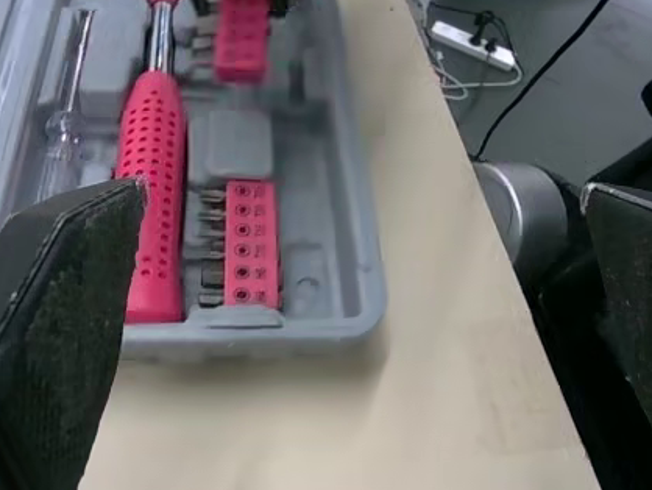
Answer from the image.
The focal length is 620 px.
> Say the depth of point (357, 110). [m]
0.248 m.
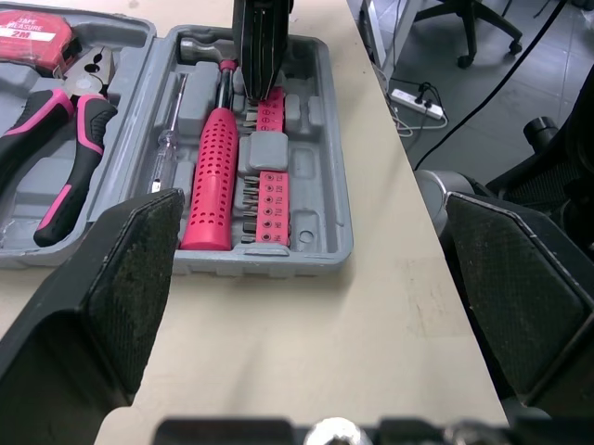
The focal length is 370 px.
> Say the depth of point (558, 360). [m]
0.061 m.
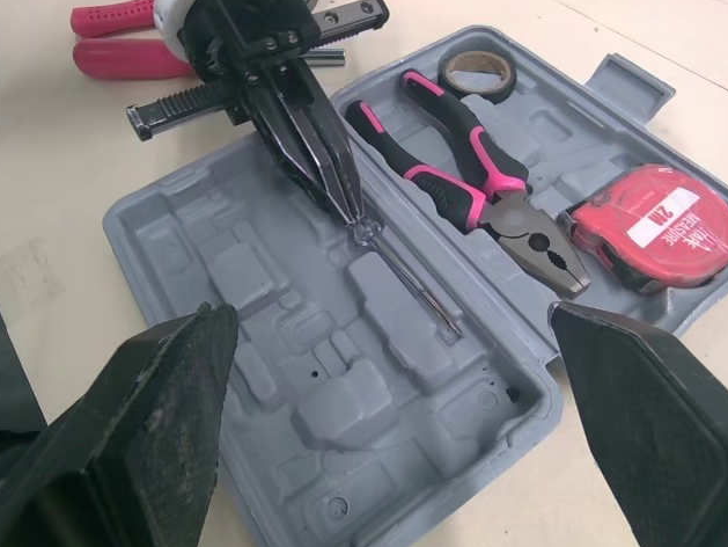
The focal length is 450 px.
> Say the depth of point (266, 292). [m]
0.196 m.
